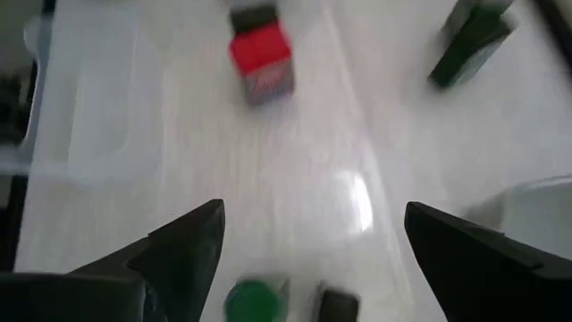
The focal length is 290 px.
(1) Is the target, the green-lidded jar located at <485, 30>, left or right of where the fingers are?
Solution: For the green-lidded jar located at <485, 30>, it's right.
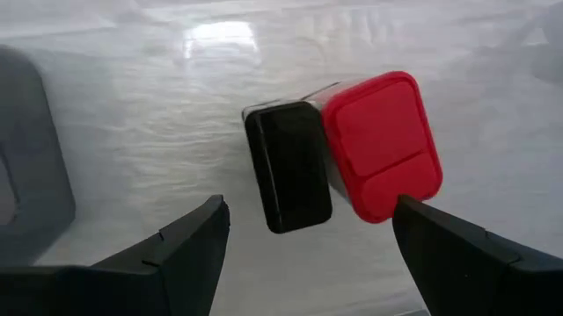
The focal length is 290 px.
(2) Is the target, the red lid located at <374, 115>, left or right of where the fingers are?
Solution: For the red lid located at <374, 115>, it's right.
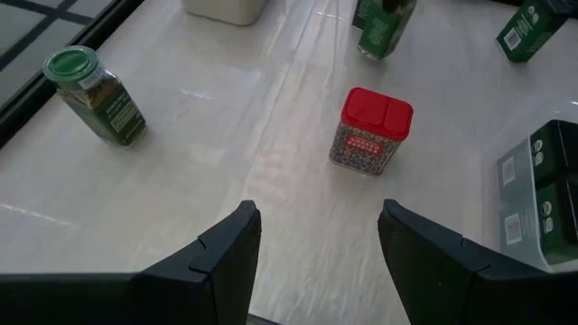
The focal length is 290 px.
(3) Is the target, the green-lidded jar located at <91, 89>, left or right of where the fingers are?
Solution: For the green-lidded jar located at <91, 89>, it's left.
